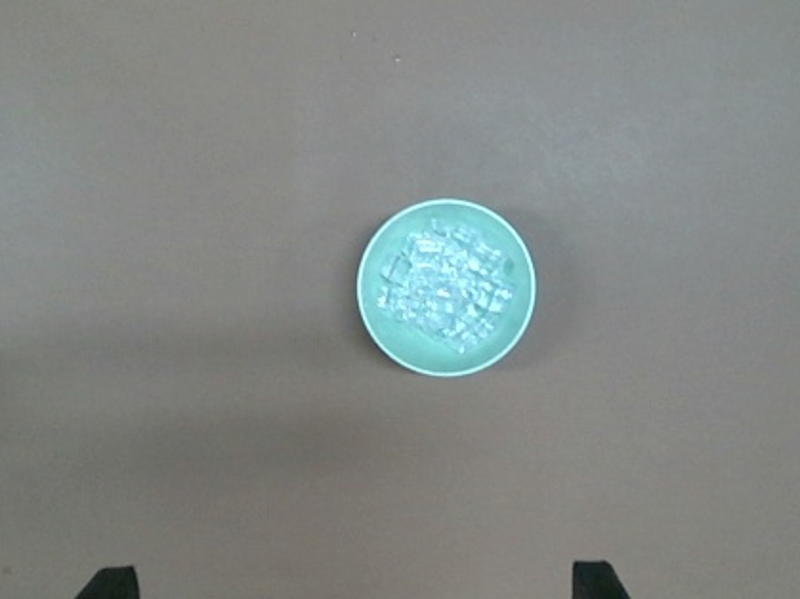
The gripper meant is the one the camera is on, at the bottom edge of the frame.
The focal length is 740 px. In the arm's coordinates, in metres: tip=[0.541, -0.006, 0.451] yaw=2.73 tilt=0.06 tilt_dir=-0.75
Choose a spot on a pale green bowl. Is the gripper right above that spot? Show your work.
Pale green bowl: at (424, 353)
Going straight down, the gripper lands at: (415, 329)
Gap right in the picture ≈ 0.006 m
Gap up in the picture ≈ -0.019 m
Picture right, in the arm's axes = (cos(yaw), sin(yaw)) = (cos(2.73), sin(2.73)) = (-0.916, 0.400)
Picture up, in the arm's axes = (-sin(yaw), cos(yaw)) = (-0.400, -0.916)
Move = gap right × picture right + gap up × picture up = 0.006 × (-0.916, 0.400) + (-0.019) × (-0.400, -0.916) = (0.002, 0.020) m
New position = tip + move = (0.541, -0.006) + (0.002, 0.020) = (0.543, 0.014) m
Distance to move = √(0.002² + 0.020²) = 0.02010 m
Lined up (within 0.02 m)? 0.02010 ≥ 0.02, so no
